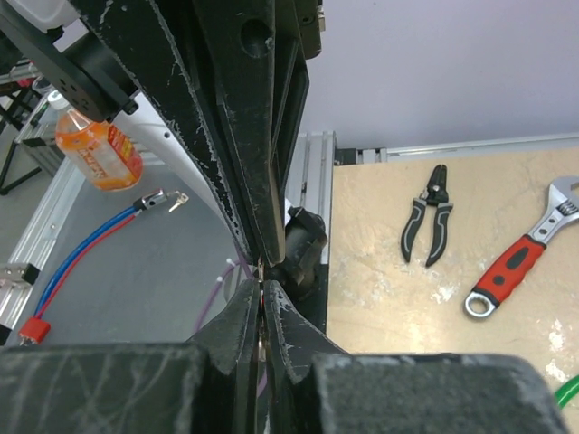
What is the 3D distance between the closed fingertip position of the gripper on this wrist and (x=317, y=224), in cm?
30.6

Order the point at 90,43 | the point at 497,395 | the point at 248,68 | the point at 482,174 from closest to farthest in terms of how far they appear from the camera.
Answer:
1. the point at 497,395
2. the point at 248,68
3. the point at 90,43
4. the point at 482,174

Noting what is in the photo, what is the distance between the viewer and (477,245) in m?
0.53

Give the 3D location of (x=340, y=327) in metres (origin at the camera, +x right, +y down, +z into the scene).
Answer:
(0.065, 0.142, 0.507)

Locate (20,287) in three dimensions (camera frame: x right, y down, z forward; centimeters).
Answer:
(-46.2, 12.0, 64.2)

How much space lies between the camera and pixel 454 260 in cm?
52.7

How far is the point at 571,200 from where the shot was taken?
20.73 inches

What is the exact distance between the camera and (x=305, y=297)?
0.53 meters

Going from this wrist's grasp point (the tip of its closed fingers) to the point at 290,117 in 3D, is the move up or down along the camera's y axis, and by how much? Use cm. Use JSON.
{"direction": "up", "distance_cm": 6.8}

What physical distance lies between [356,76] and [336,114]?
0.08m

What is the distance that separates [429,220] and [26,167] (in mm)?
2466

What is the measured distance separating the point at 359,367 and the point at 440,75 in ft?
2.11

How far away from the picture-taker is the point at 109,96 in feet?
1.06

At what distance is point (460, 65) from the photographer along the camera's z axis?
0.58m

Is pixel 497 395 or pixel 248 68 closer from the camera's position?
pixel 497 395

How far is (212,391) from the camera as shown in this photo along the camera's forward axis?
37 mm

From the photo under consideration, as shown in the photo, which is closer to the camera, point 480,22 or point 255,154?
point 255,154

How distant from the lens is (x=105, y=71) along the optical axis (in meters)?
0.32

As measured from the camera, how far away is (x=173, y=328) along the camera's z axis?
1.789 feet

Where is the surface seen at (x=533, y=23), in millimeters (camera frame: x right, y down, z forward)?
(315, -250, 525)

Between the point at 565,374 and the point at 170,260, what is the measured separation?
1.728 ft

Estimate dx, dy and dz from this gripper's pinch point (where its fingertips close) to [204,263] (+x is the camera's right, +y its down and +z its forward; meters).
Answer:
(-0.121, 0.044, 0.450)

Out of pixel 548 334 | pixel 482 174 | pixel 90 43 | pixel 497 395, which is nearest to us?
pixel 497 395

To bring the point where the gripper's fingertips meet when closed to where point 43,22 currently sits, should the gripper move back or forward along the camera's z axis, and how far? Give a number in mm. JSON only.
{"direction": "forward", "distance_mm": 142}

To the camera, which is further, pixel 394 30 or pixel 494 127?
pixel 494 127

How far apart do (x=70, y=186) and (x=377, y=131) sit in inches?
24.01

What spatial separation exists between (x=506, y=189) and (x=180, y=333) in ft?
1.65
